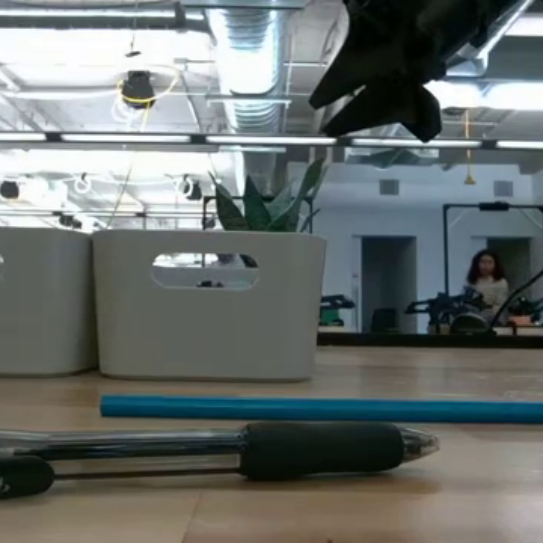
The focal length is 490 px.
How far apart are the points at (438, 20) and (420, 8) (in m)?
0.047
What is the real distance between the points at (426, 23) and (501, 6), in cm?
6.4
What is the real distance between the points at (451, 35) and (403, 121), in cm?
7.4
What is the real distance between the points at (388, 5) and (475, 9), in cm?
7.5
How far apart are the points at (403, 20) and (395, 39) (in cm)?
1.6
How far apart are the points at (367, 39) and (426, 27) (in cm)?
4.4
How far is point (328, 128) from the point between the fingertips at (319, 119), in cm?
2.1
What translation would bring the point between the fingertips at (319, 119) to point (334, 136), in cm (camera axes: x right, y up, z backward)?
1.5, -1.0, -1.4
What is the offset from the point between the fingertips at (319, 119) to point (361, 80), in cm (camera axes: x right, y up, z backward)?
2.7, 1.8, 3.7
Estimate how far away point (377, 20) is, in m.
0.347
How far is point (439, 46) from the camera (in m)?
0.374
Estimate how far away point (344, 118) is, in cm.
42.5
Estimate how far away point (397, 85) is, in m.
0.424
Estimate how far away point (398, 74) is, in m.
0.417
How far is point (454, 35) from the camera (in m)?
0.376
